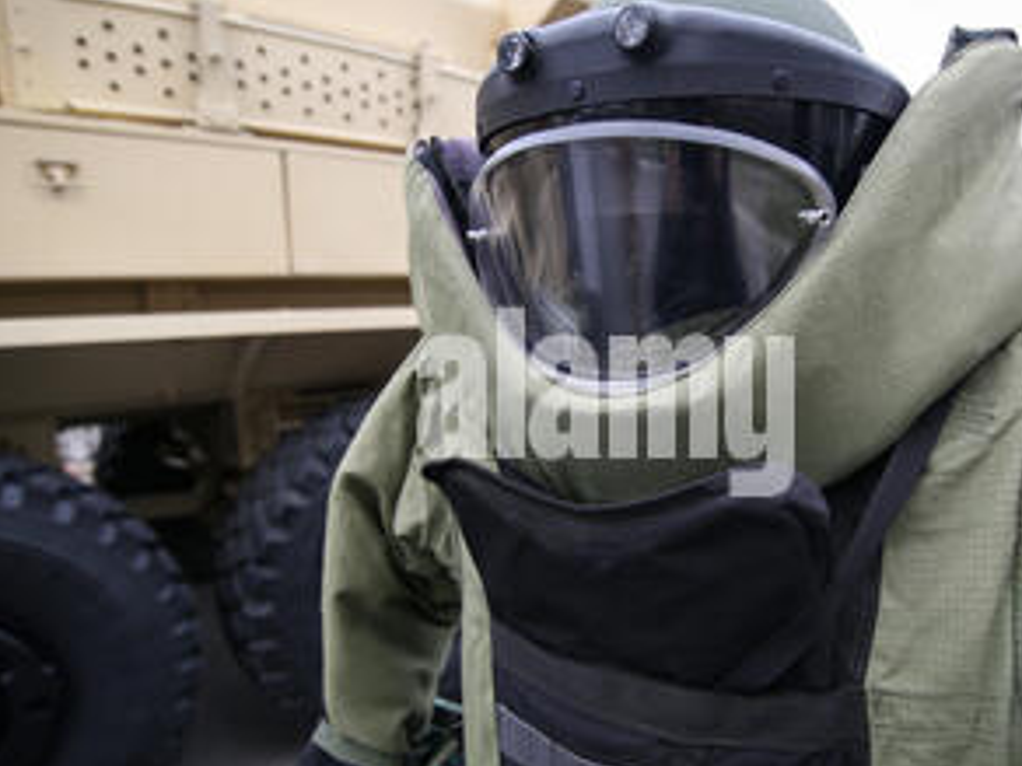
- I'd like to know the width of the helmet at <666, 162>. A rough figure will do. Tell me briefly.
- About 13 in.
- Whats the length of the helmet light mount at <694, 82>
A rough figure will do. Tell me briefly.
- I'd guess 11 in.
